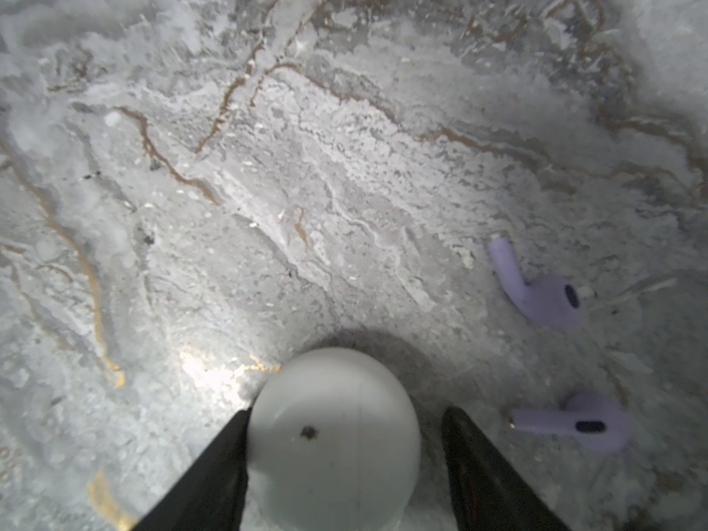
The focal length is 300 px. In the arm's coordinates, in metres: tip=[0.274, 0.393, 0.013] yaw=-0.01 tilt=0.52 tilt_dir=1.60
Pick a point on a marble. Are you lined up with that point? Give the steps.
Marble: at (232, 185)
Going straight down, the gripper lands at: (344, 427)
Gap right in the picture: about -0.038 m
Gap up in the picture: about 0.074 m
Picture right, in the arm's axes = (cos(yaw), sin(yaw)) = (cos(-0.01), sin(-0.01)) = (1.000, -0.010)
Picture up, in the arm's axes = (-sin(yaw), cos(yaw)) = (0.010, 1.000)
Move = gap right * picture right + gap up * picture up = -0.038 * (1.000, -0.010) + 0.074 * (0.010, 1.000) = (-0.037, 0.074) m
New position = tip + move = (0.274, 0.393) + (-0.037, 0.074) = (0.237, 0.467) m
Distance to move = sqrt((-0.037)^2 + 0.074^2) = 0.083 m
Lined up (within 0.02 m)? 0.083 >= 0.02, so no
